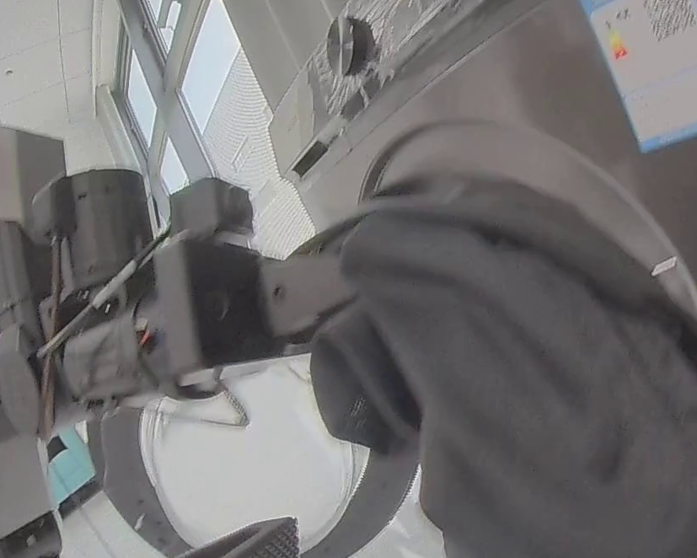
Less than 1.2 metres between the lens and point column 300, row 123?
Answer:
yes
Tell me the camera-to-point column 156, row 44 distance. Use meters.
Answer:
2.723 metres
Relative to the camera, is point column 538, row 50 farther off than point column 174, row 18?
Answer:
no
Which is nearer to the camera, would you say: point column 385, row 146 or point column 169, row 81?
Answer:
point column 385, row 146
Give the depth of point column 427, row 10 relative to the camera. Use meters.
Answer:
0.308 metres
